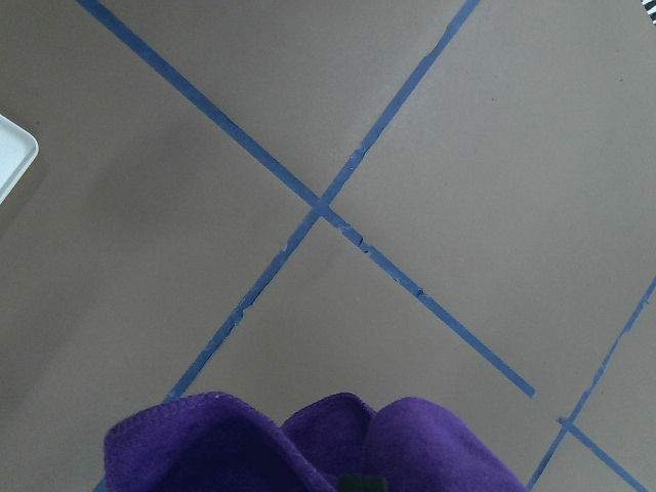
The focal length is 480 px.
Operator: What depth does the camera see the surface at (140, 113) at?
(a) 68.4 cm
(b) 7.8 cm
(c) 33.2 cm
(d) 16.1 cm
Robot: (c)
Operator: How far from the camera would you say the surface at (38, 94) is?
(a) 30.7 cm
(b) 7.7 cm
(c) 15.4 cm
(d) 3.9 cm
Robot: (a)
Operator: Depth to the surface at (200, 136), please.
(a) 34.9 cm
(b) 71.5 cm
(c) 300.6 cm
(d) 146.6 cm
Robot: (a)
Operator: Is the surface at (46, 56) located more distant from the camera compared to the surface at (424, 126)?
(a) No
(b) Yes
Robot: (a)
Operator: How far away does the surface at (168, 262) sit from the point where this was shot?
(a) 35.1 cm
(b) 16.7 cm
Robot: (a)
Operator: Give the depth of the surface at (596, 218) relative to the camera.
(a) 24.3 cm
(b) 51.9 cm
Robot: (b)
